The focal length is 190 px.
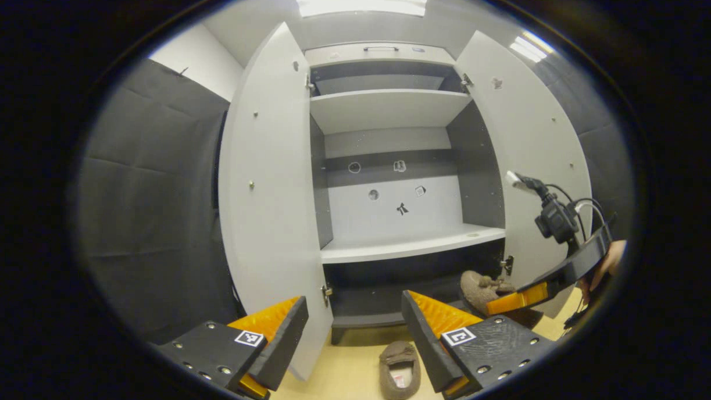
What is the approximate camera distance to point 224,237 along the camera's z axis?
5.15 inches

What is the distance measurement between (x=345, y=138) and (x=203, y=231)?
0.89m

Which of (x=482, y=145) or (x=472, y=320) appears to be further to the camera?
(x=482, y=145)

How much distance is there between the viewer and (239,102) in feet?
0.47

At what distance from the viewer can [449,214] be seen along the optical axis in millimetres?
631

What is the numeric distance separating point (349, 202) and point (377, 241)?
18.2cm

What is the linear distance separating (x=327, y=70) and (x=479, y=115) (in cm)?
49.8

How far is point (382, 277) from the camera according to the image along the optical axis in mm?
570

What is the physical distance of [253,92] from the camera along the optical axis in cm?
16.7

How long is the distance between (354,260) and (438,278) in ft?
1.12

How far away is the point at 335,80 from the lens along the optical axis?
1.726 ft

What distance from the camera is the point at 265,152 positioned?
0.21 m

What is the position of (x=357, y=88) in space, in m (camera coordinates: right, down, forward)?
(0.011, -0.479, 0.587)

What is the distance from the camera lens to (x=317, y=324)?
11.03 inches

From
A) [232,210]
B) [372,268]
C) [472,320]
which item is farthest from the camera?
[372,268]

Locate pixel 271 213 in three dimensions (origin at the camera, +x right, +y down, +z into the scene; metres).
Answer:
(-0.103, 0.018, 0.213)

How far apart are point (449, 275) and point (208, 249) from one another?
3.659 feet

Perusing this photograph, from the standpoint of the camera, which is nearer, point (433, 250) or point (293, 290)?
point (293, 290)

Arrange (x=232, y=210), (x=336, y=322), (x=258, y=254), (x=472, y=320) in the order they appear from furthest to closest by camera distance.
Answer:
(x=336, y=322) > (x=258, y=254) > (x=232, y=210) > (x=472, y=320)

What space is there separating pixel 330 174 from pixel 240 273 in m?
0.55

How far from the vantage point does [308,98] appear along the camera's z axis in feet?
1.37

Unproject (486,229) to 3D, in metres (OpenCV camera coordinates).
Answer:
(0.364, 0.090, 0.418)

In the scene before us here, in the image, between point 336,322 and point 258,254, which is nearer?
point 258,254
